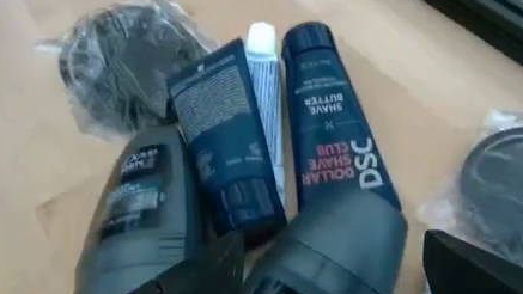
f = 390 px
Query: Suppose both were swapped for identical balls at the same spots. Which ball would appear tinier, the thin white tube at column 263, row 77 or the grey bottle at column 317, row 286?
A) the thin white tube
B) the grey bottle
Result: A)
Query: If a grayscale depth render shows close things white and distant things black, which would be whiter, the thin white tube at column 263, row 77 or the grey bottle at column 317, row 286?
A) the grey bottle
B) the thin white tube
Result: A)
